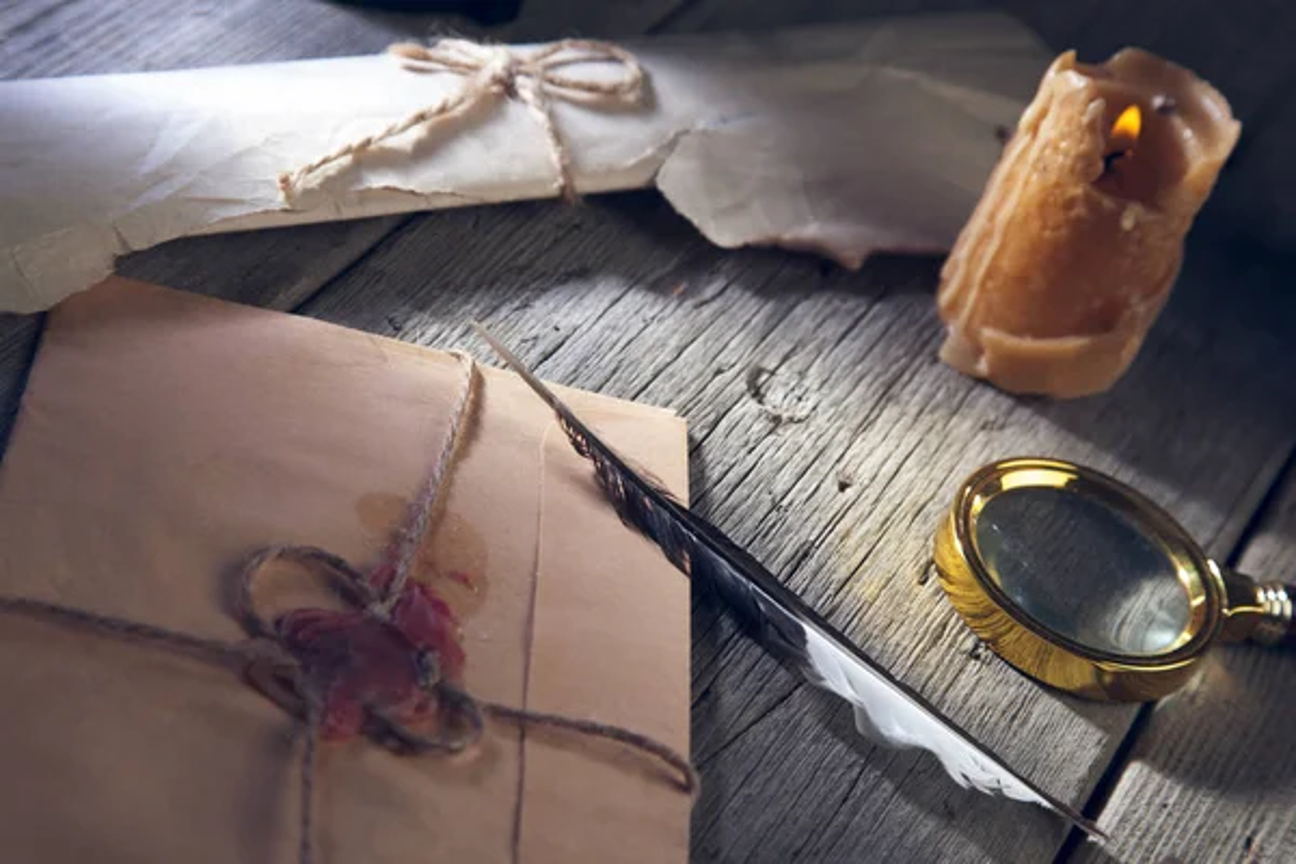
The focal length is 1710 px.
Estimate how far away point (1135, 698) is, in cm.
42.6
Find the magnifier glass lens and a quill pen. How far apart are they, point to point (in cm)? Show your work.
Magnifier glass lens: at (1083, 571), depth ≈ 43.6 cm
Quill pen: at (789, 618), depth ≈ 39.8 cm
Gap across the image ≈ 7.9 cm
Depth gap = 43.6 - 39.8 = 3.8 cm
Straight-line distance = √(gap across the image² + depth gap²) = √(7.9² + 3.8²) = 8.8 cm
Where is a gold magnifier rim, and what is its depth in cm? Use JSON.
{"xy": [1037, 636], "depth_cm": 41.6}
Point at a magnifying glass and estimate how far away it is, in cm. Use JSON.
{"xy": [1091, 584], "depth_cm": 43.4}
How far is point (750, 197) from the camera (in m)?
0.507
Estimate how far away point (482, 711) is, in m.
0.372
